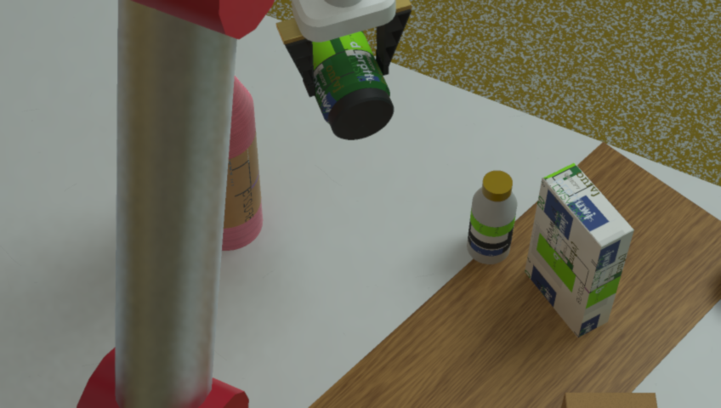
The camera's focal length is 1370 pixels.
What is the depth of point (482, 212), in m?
1.376
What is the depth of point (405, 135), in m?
1.543
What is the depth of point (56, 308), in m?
1.399
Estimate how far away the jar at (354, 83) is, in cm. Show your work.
True size ≈ 6.5 cm
Opposite edges: (316, 99), (381, 72)
Size in pixels = √((381 − 316)² + (99 − 72)²) = 70 px
Distance from the camera = focal length × true size ÷ size in pixels = 1370 × 6.5 ÷ 70 = 127.2 cm
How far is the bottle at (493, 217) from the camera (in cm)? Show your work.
True size ≈ 4.5 cm
Opposite edges: (470, 214), (515, 220)
Size in pixels = √((515 − 470)² + (220 − 214)²) = 45 px
Distance from the camera = focal length × true size ÷ size in pixels = 1370 × 4.5 ÷ 45 = 137.0 cm
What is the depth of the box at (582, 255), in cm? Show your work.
True size ≈ 12.2 cm
Opposite edges: (538, 200), (615, 295)
Size in pixels = √((615 − 538)² + (295 − 200)²) = 122 px
Distance from the camera = focal length × true size ÷ size in pixels = 1370 × 12.2 ÷ 122 = 137.0 cm
